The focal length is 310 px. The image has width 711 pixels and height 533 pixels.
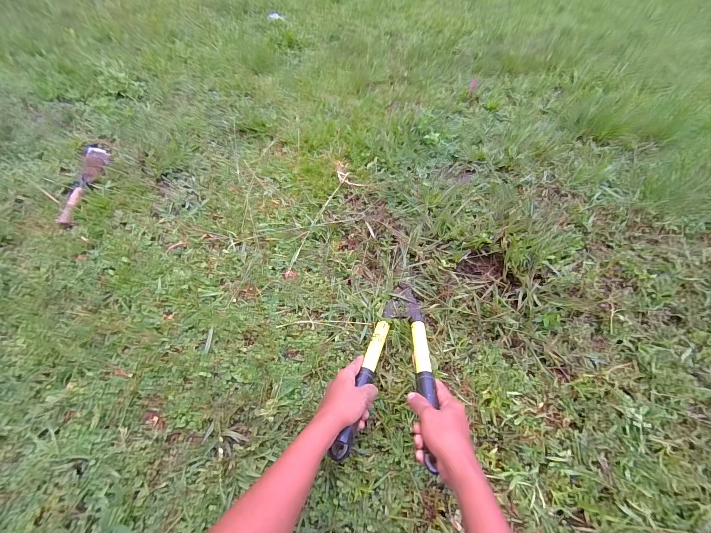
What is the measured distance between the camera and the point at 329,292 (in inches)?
25.44

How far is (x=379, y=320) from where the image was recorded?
59.0 centimetres

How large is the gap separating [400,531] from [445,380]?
8.87 inches

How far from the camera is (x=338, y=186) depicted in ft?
2.726

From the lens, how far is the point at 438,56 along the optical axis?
135.6 cm

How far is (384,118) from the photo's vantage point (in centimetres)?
101.0

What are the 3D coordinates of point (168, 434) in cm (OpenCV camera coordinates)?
(-28.1, 25.2, 46.9)

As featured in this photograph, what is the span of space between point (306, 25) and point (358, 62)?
56.0 centimetres

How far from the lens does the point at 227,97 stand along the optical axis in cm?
109.2

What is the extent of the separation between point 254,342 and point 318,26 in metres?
1.685

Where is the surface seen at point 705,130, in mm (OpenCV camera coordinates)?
(1147, -446, 1021)

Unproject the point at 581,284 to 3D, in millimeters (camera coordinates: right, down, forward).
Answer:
(452, 36, 623)

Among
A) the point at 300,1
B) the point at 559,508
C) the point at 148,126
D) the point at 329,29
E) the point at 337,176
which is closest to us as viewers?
the point at 559,508

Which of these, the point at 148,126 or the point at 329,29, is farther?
the point at 329,29

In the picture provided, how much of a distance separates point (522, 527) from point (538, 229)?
21.61 inches

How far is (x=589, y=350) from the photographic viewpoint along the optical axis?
580 millimetres

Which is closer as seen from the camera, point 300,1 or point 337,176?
point 337,176

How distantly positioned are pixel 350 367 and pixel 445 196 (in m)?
0.505

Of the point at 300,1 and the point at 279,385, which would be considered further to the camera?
the point at 300,1

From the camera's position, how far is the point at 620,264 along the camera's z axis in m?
0.666

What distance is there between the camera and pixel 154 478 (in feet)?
1.419

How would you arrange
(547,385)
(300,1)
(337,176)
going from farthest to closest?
(300,1) → (337,176) → (547,385)

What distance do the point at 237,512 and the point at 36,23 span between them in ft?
6.972
